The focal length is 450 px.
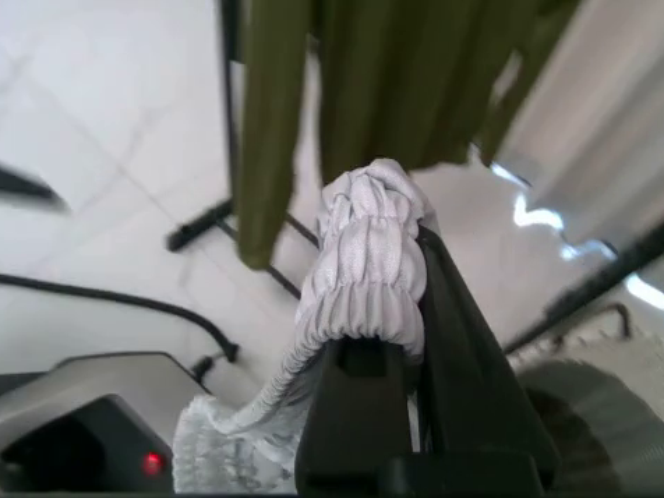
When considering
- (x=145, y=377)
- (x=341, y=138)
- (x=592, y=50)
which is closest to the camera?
(x=341, y=138)

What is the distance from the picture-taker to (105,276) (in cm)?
105.9

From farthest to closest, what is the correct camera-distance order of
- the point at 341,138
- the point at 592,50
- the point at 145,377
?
the point at 592,50 → the point at 145,377 → the point at 341,138

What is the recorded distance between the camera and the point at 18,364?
3.031ft

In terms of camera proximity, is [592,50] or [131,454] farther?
[592,50]

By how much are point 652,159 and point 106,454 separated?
128.8 cm

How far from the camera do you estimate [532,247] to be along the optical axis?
4.323 ft

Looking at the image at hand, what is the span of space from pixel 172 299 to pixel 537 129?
1104mm

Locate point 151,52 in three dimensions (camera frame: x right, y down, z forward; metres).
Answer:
(-0.585, -0.640, 1.489)

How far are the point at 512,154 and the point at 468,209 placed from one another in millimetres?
243

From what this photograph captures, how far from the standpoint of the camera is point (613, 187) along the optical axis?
1.160 m

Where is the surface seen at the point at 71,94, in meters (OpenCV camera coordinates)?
(-0.750, -0.448, 1.334)

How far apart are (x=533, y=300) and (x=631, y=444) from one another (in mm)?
467

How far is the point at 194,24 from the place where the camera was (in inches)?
63.02

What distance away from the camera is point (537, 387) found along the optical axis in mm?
896

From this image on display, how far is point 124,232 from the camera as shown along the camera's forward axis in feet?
3.709

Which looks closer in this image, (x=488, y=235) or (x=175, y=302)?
(x=175, y=302)

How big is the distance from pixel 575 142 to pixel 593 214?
0.215 metres

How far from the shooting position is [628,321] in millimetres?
655

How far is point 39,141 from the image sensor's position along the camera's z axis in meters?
1.227

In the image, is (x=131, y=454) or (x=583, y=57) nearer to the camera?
(x=131, y=454)

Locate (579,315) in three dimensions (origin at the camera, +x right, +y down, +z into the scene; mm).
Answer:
(348, 94, 610)

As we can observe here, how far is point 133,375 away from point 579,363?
0.769 metres
